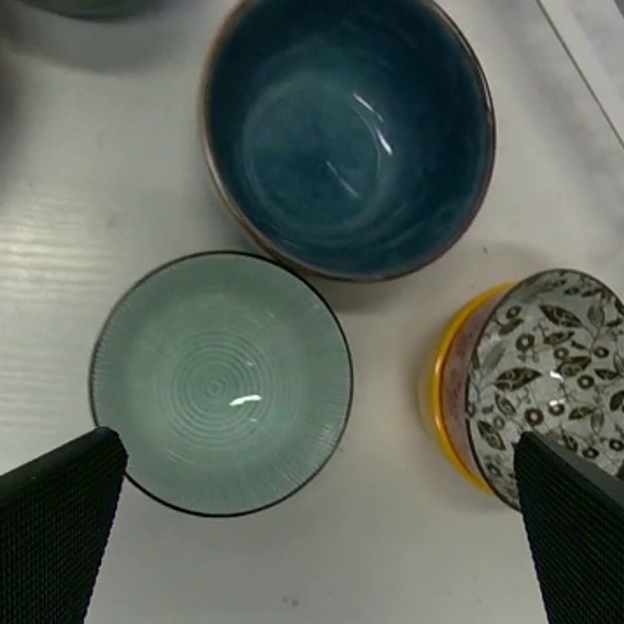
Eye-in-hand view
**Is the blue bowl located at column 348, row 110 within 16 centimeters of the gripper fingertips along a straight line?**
No.

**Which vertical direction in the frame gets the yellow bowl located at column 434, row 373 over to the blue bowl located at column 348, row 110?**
up

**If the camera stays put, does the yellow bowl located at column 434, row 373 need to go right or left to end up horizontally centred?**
left

